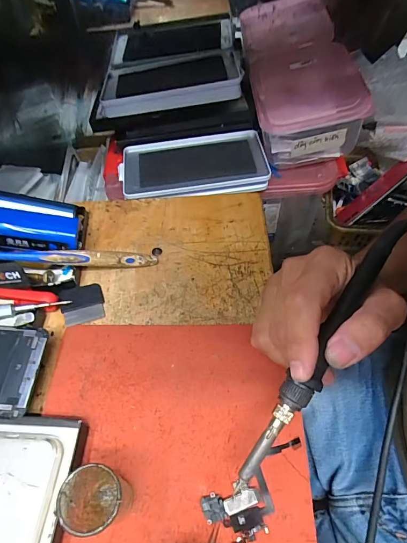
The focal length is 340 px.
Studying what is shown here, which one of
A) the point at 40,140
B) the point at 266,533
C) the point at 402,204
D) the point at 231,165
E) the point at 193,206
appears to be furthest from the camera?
the point at 40,140

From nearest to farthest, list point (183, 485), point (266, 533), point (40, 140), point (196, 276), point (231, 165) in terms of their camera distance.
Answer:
point (266, 533) → point (183, 485) → point (196, 276) → point (231, 165) → point (40, 140)

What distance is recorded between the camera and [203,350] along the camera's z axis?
282 mm

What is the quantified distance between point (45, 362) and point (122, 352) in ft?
0.223

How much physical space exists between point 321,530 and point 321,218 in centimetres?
44.6

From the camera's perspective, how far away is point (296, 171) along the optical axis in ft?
1.563

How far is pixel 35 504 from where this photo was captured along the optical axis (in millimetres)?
213

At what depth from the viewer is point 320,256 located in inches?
8.53

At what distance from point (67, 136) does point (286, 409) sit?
639 millimetres

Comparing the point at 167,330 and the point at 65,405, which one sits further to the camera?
the point at 167,330

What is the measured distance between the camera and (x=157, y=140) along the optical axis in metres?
0.478

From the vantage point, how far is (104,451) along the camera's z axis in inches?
9.27

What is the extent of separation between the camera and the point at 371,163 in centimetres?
57.8

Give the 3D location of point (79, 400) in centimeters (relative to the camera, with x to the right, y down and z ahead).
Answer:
(-10.1, 10.5, 26.1)

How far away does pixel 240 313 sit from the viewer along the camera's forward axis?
30.9cm

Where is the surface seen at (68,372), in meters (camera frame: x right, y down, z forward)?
(-0.114, 0.086, 0.276)

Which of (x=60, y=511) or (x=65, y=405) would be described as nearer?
(x=60, y=511)

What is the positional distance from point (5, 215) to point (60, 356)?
0.148 m

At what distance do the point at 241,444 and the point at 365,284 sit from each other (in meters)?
0.142

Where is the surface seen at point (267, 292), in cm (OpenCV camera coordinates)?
(4.8, 1.7, 25.2)

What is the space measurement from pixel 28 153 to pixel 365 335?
664 millimetres

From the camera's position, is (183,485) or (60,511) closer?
(60,511)

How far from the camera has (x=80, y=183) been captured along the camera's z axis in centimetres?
57.0
